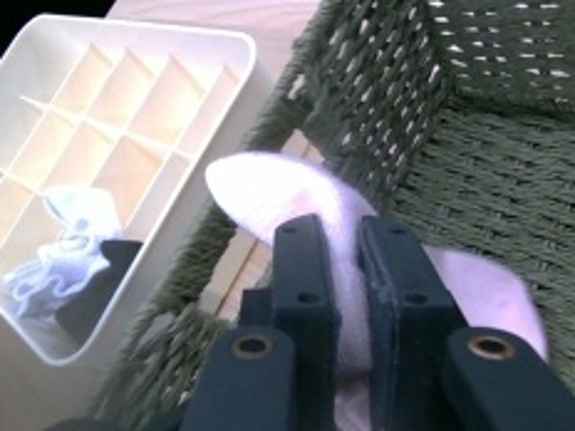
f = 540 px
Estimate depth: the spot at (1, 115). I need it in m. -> The spot at (1, 115) sits about 0.459 m away.
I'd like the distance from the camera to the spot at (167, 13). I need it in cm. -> It's 50.3 cm away.
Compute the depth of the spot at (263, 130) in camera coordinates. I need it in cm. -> It's roughly 19.6 cm from the lens.
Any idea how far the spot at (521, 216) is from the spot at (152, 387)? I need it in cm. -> ~17.5 cm
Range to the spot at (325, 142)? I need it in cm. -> Around 22.3 cm.
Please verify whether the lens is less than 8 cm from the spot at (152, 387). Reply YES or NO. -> NO
